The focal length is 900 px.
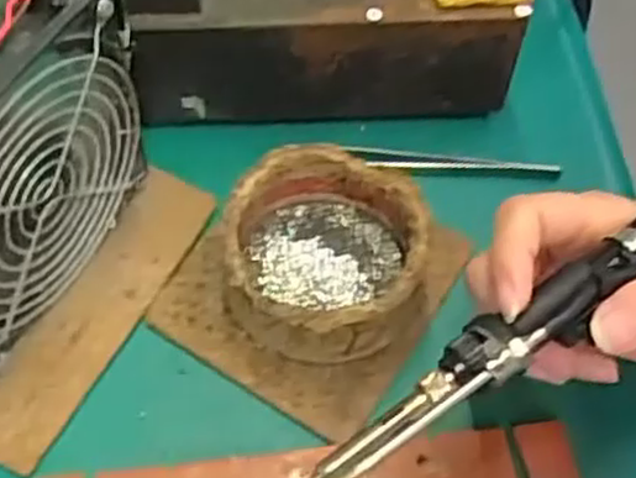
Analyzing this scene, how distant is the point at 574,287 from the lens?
305mm

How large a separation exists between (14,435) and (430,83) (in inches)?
9.30

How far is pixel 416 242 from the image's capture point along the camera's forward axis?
35.7 centimetres

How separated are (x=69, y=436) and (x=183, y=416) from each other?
0.044 meters

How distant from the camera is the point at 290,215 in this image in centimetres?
40.3

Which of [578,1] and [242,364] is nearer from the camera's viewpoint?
[242,364]

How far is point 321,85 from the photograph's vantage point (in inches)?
16.15

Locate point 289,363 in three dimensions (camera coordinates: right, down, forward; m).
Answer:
(-0.012, 0.050, 0.365)

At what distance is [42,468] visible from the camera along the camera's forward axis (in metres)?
0.339

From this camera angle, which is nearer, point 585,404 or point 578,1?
point 585,404

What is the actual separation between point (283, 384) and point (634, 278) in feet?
0.457

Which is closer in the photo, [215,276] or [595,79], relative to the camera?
[215,276]

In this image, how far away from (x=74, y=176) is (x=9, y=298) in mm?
53

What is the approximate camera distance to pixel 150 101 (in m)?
0.415

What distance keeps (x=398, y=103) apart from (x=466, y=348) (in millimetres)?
162

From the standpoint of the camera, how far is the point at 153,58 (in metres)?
0.390

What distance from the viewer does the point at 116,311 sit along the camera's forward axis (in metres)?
0.376

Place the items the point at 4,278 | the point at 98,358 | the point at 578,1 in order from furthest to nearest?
the point at 578,1 → the point at 98,358 → the point at 4,278

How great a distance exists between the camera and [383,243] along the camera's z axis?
1.303 ft

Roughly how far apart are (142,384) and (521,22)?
22.1cm

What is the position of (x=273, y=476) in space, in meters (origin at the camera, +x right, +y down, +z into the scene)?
(-0.017, 0.088, 0.340)

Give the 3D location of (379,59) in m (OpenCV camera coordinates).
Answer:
(0.027, -0.080, 0.398)

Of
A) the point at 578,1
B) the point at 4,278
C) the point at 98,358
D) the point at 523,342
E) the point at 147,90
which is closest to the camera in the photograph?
the point at 523,342
